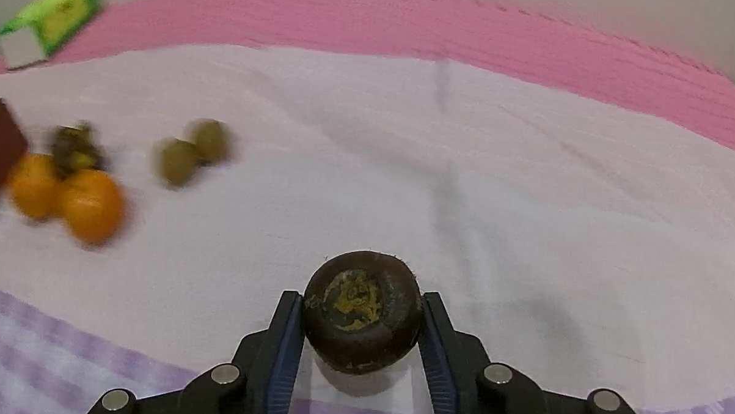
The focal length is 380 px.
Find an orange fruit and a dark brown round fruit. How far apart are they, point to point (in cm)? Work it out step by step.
Orange fruit: at (92, 201), depth ≈ 14.9 cm
Dark brown round fruit: at (363, 306), depth ≈ 10.7 cm
Gap in the image plane ≈ 13.5 cm
Depth gap = 14.9 − 10.7 = 4.2 cm
Distance = √(gap in the image plane² + depth gap²) = √(13.5² + 4.2²) = 14.1 cm
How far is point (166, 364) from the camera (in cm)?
13.0
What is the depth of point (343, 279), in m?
0.112
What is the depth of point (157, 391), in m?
0.123
